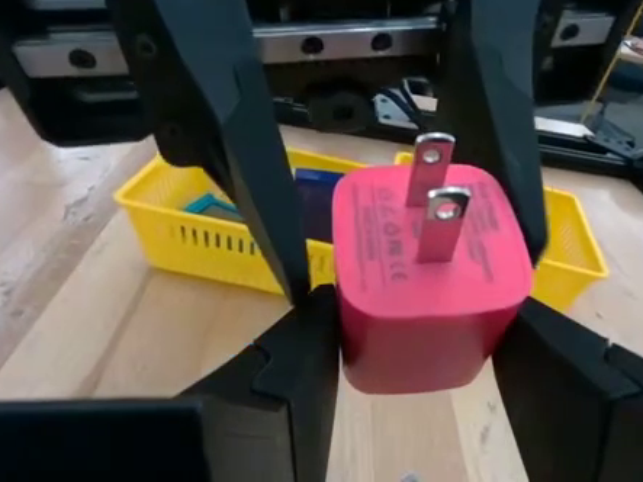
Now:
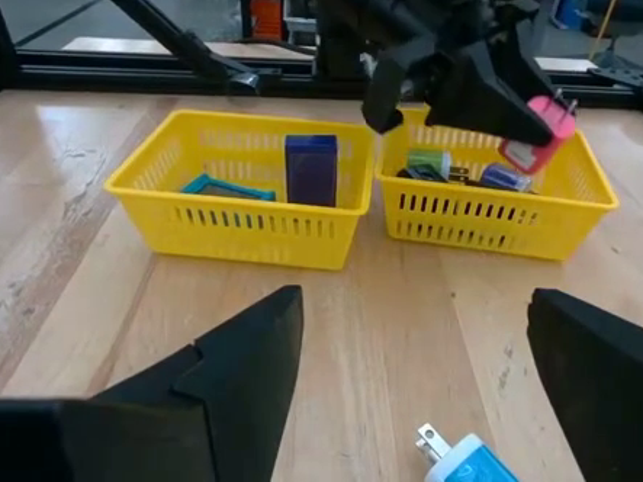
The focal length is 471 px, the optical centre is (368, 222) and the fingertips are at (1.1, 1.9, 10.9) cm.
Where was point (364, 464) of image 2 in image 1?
out of view
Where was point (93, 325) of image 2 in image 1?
[82, 334]
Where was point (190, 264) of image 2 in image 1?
[187, 283]
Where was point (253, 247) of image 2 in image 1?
[251, 273]
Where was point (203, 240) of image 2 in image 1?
[203, 260]
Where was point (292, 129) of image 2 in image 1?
[302, 162]
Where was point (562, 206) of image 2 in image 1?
[552, 268]
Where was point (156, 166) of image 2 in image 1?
[164, 181]
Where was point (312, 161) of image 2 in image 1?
[320, 196]
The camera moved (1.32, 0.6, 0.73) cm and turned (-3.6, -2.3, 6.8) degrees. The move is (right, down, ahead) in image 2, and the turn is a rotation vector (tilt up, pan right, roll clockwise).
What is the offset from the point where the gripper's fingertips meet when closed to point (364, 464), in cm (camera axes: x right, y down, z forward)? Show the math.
In image 1: out of view, so can't triangulate
Depth by eye ~ 20.6 cm
Right of the camera = (x - centre x) * depth / focal length = (364 - 368) * 20.6 / 471 = -0.2 cm
Down from the camera = (y - centre y) * depth / focal length = (464 - 222) * 20.6 / 471 = 10.6 cm
Offset = (right, down, depth) - fingertips = (-0.2, 10.6, 20.6) - (1.1, 1.9, 10.9) = (-1.3, 8.7, 9.7) cm
If I closed now, would that point be between the fingertips? no
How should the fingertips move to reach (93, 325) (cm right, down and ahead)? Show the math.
In image 1: (82, 334)
Lens distortion: small
With the camera's turn undone = (82, 334) rotated by (3.6, 2.3, -6.8) degrees = (124, 332)
Shift in x = 124 - 93 = 31 px
Pixels from centre = 124 - 368 = -244 px
Depth = (focal length * move right - pixels from centre * move ahead) / shift = (471 * 1.32 - (-244) * 0.73) / 31 = (621.72 - (-178.12)) / 31 = 799.84 / 31 = 25.8 cm
Right of the camera ~ -15.3 cm
Down from the camera ~ 5.7 cm
Offset = (right, down, depth) - fingertips = (-15.3, 5.7, 25.8) - (1.1, 1.9, 10.9) = (-16.4, 3.8, 14.9) cm
If I closed now, would that point be between the fingertips? no
